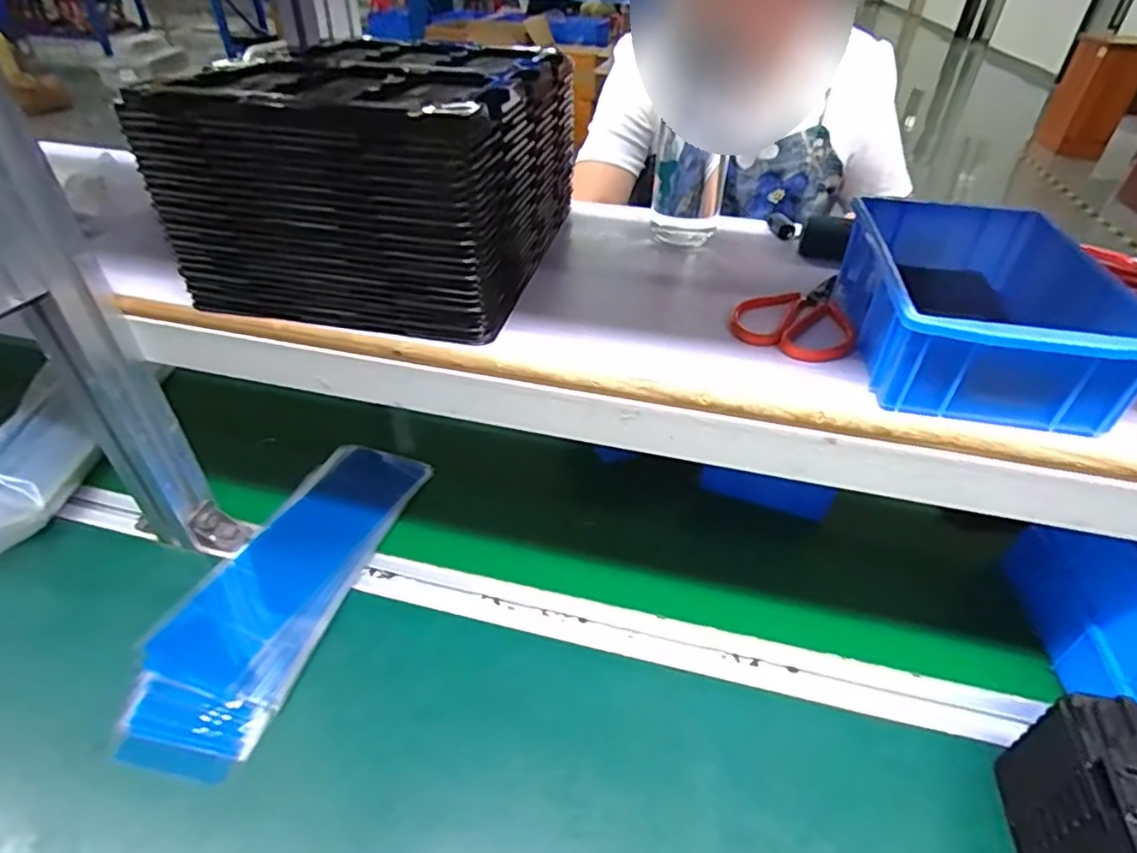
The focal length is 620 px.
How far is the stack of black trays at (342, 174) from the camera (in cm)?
45.6
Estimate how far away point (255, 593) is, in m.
0.517
